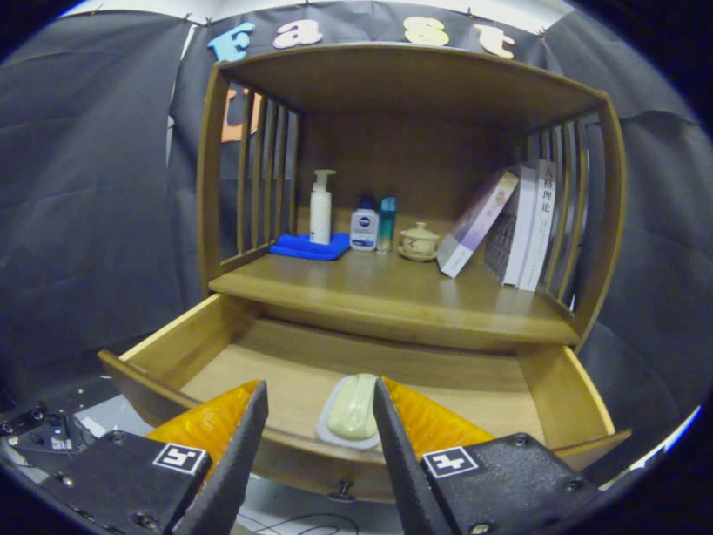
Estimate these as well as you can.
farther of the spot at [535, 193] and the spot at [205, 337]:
the spot at [535, 193]
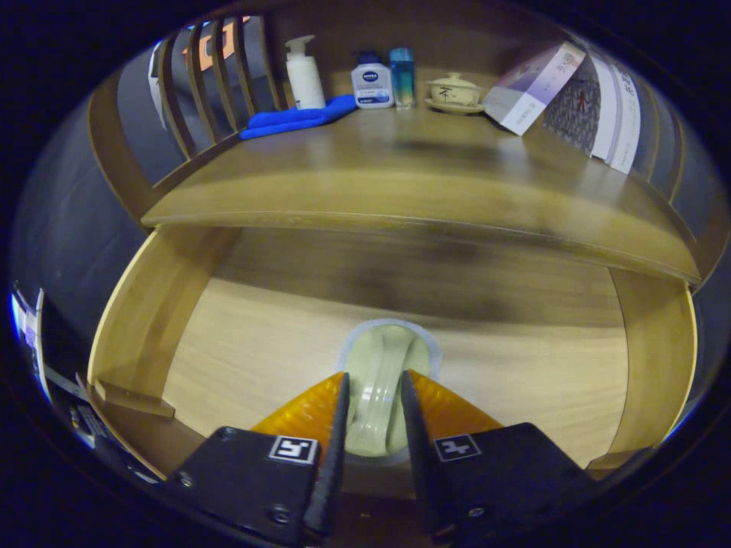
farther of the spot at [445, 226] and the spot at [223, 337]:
the spot at [223, 337]
